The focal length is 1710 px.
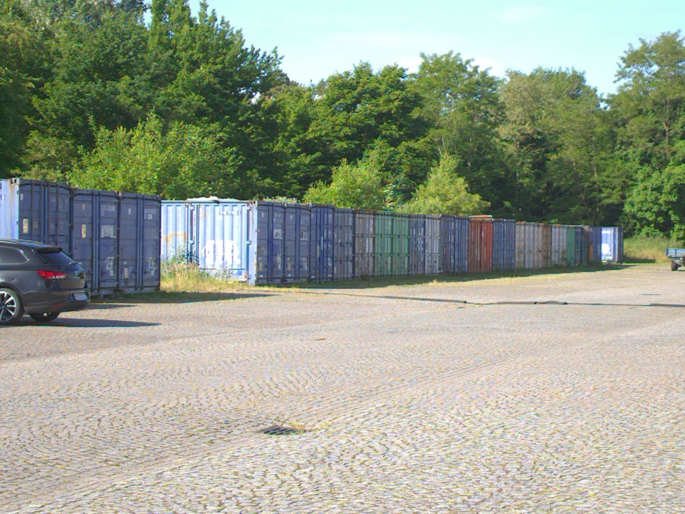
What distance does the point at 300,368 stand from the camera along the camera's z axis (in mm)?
21024

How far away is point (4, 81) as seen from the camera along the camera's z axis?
74.6 meters

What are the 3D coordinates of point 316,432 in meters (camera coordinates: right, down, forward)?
(-0.23, 1.53, 15.14)

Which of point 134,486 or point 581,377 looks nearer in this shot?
point 134,486

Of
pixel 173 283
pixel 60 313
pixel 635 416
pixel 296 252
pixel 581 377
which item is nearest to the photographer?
pixel 635 416

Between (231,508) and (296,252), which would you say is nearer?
(231,508)

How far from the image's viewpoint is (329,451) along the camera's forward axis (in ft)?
43.2

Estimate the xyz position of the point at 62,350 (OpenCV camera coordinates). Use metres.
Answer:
(-3.98, 1.32, 24.45)

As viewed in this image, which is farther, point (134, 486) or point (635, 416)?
point (635, 416)

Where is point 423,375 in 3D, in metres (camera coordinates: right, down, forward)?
(0.97, 1.41, 20.59)

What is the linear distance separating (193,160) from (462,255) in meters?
16.0

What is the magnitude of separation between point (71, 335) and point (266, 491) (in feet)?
56.1

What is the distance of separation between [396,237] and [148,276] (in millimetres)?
22148

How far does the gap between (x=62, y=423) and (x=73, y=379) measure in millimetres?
4773

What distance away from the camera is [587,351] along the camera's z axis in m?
25.8

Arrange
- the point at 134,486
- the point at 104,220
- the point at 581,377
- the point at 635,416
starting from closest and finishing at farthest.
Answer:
the point at 134,486, the point at 635,416, the point at 581,377, the point at 104,220

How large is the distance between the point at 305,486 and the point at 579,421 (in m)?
4.68

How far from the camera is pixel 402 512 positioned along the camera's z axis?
383 inches

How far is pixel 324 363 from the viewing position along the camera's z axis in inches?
863

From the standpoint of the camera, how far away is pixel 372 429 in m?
14.8

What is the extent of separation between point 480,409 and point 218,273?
117 ft

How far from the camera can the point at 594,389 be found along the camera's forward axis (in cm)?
1853

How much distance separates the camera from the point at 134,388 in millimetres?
17855
